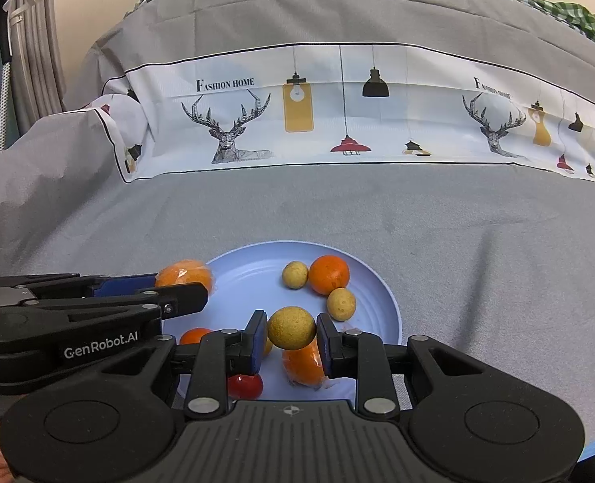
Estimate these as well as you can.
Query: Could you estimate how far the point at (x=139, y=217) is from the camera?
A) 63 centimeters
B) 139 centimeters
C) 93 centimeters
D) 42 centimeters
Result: D
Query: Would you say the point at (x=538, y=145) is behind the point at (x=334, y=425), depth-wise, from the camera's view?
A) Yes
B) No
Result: A
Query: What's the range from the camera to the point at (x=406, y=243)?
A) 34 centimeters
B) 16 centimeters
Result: A
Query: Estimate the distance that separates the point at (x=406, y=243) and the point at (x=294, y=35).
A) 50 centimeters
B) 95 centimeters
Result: A
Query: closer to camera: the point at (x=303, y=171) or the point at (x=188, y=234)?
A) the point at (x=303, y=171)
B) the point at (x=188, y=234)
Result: B
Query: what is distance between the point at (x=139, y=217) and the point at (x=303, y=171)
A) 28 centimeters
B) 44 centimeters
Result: A
